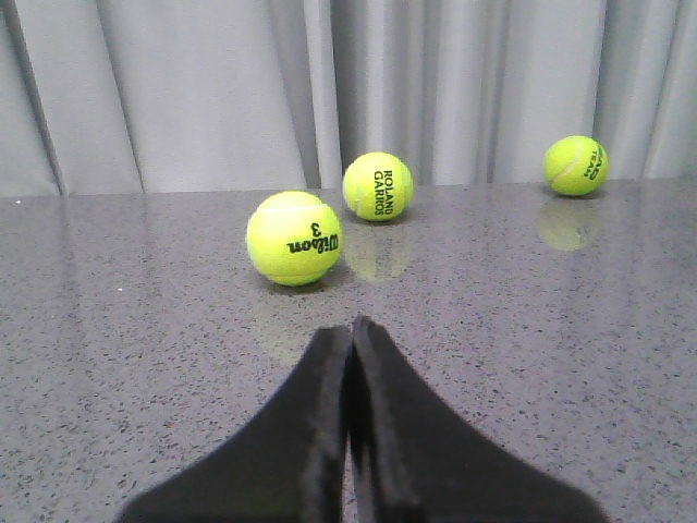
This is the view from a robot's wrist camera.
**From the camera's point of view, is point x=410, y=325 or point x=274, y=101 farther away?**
point x=274, y=101

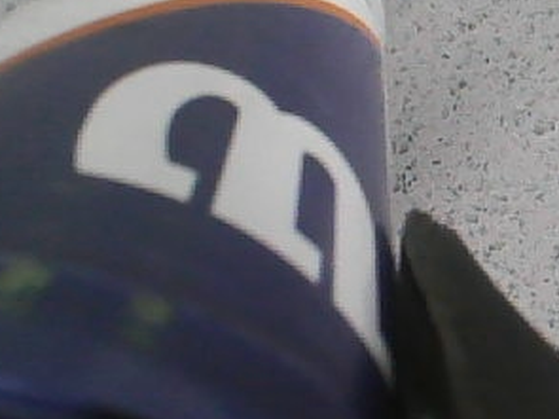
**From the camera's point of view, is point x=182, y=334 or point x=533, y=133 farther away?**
point x=533, y=133

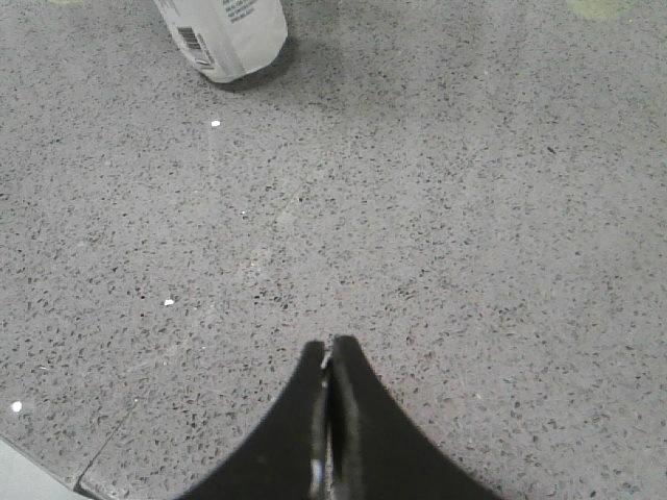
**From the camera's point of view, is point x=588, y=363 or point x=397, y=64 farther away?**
point x=397, y=64

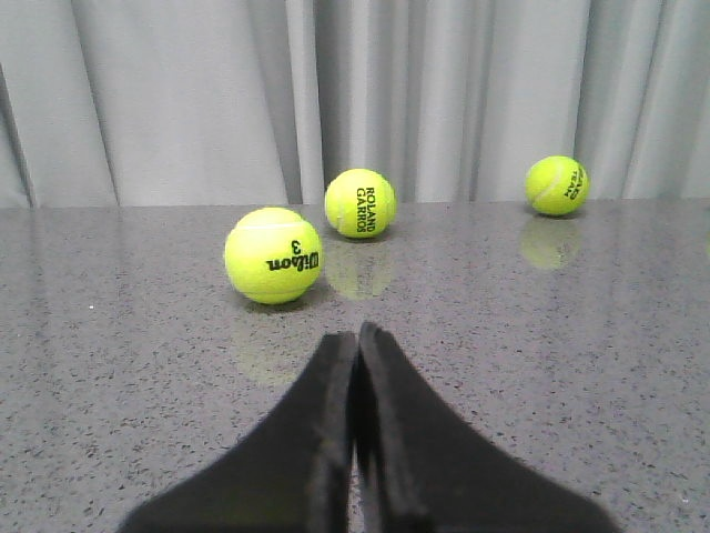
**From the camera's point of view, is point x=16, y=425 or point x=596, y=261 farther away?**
point x=596, y=261

